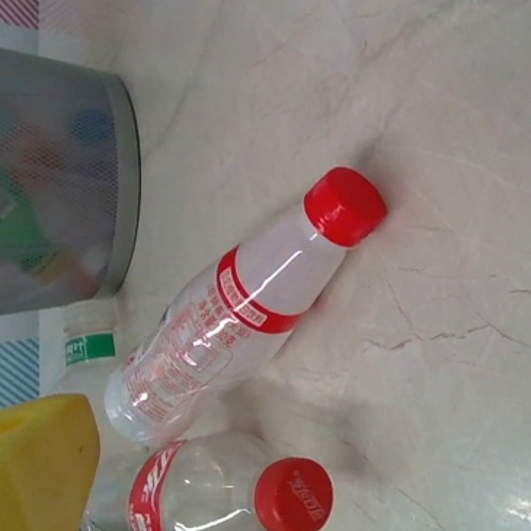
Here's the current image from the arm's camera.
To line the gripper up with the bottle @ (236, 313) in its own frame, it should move 2.0 inches to the left and 3.2 inches down.
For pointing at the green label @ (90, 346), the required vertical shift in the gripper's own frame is down.
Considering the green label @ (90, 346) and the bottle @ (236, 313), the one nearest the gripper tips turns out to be the bottle.
